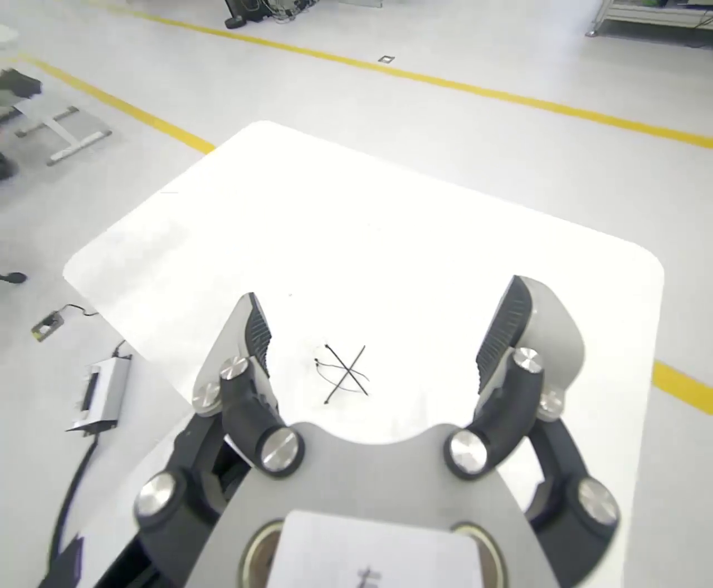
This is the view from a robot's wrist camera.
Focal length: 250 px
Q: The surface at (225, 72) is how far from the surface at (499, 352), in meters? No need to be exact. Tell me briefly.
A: The estimated distance from the surface at (225, 72) to the surface at (499, 352) is 3.30 meters.
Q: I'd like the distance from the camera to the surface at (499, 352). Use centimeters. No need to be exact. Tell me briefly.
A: The surface at (499, 352) sits 9 centimeters from the camera.
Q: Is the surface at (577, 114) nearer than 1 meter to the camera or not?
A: no
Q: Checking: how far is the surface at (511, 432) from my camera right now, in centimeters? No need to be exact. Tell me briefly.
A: The surface at (511, 432) sits 6 centimeters from the camera.
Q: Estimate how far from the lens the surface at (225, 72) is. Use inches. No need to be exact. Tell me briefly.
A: The estimated depth of the surface at (225, 72) from the camera is 92 inches.
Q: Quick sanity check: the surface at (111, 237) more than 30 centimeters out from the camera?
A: yes
